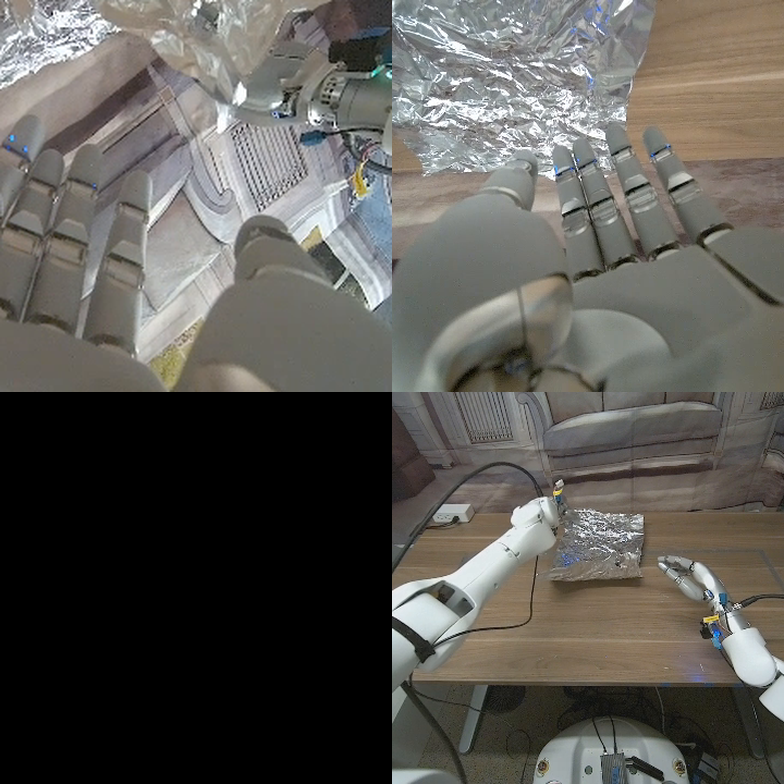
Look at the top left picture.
<question>Are the camera and the surface at <132, 96> separated by more than 100 centimeters?</question>
<answer>no</answer>
<question>What is the depth value of the surface at <225, 214>? [cm] Reply in plain English.</question>
<answer>The depth at the surface at <225, 214> is 83.7 centimeters.</answer>
<question>Which is closer: the surface at <53, 89>, the surface at <144, 329>? Reply in plain English.</question>
<answer>The nearer to the camera, of the surface at <53, 89> and the surface at <144, 329>, is the surface at <53, 89>.</answer>
<question>Which is further into the scene, the surface at <131, 168> or the surface at <274, 78>? Reply in plain English.</question>
<answer>Comparing the surface at <131, 168> with the surface at <274, 78>, the object at greater depth is the surface at <131, 168>.</answer>
